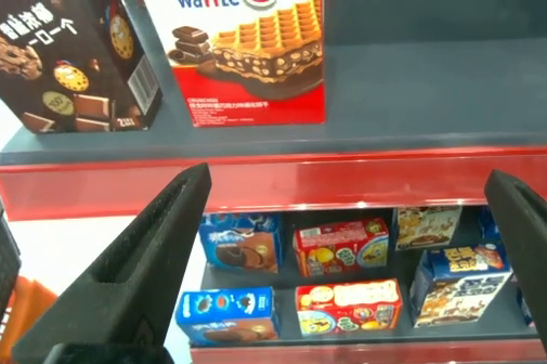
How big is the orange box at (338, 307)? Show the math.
Physical span ≈ 14.6 cm
Opposite edges: (297, 311), (402, 302)
Apparent span = √((402 − 297)² + (311 − 302)²) = 105 px
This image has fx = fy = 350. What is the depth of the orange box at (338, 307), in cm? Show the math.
Distance from the camera = focal length × physical span ÷ apparent span = 350 × 14.6 ÷ 105 = 48.7 cm
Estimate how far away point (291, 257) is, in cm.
61.6
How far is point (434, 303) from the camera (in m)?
0.50
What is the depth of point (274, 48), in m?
0.20
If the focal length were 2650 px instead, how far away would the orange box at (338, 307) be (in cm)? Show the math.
Distance from the camera = focal length × physical span ÷ apparent span = 2650 × 14.6 ÷ 105 = 368.5 cm
